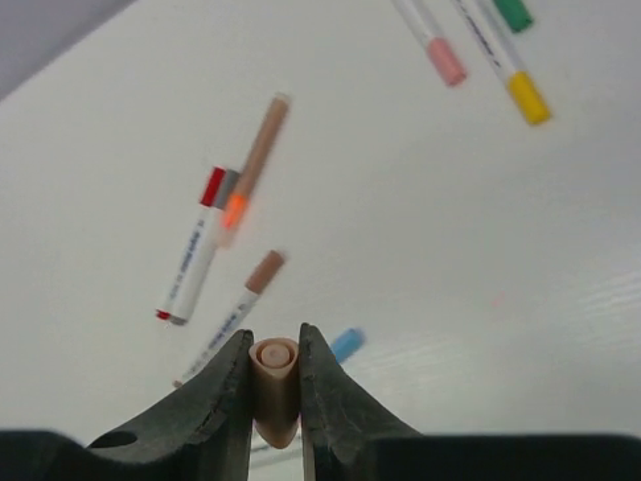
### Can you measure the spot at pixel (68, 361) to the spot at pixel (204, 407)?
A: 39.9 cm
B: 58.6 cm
A

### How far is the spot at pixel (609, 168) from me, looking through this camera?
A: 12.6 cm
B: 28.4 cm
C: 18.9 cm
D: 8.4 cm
B

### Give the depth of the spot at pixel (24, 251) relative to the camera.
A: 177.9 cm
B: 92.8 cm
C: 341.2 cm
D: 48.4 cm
D

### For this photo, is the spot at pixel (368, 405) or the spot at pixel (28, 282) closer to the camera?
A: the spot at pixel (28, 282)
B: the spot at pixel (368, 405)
B

